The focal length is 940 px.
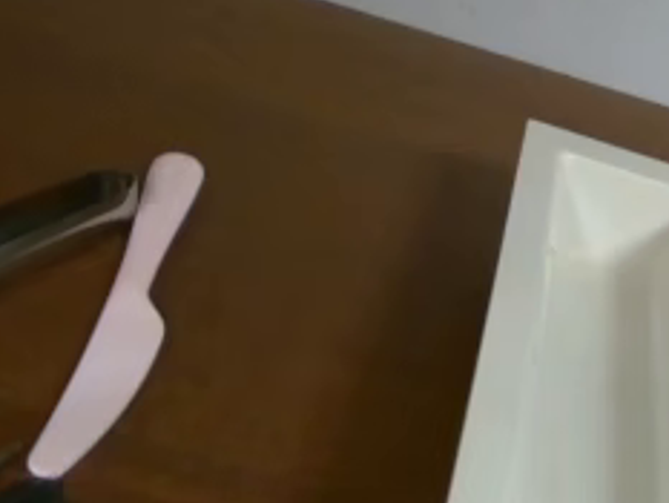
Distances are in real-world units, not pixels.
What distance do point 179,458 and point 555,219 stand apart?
0.19m

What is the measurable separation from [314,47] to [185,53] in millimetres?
79

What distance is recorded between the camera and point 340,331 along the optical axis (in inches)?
14.49

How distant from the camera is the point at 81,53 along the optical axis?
0.50 m

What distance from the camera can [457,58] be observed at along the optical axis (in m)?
0.59

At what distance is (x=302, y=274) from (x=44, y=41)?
0.21 meters

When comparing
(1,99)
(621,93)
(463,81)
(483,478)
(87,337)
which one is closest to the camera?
(483,478)

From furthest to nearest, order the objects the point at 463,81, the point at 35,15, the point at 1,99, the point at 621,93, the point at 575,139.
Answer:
the point at 621,93, the point at 463,81, the point at 35,15, the point at 1,99, the point at 575,139

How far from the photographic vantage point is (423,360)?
36.2 cm

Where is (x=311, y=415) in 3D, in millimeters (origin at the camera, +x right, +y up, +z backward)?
(-6, -56, -331)

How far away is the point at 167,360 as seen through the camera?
34.3 centimetres

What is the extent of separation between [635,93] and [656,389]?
0.994ft

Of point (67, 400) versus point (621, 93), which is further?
point (621, 93)

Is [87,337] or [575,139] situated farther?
[575,139]

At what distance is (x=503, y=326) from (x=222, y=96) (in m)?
0.24

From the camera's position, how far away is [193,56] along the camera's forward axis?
52.4 centimetres

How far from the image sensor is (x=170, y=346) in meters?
0.35

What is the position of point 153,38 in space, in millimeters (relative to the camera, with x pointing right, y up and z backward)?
(-96, 117, -534)

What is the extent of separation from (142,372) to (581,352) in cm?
17.0

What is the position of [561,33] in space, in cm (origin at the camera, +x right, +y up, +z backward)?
(15.0, 14.5, -59.9)

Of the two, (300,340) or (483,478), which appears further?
(300,340)

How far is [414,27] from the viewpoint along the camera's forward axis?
2.045ft

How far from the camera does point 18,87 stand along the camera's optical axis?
1.534ft
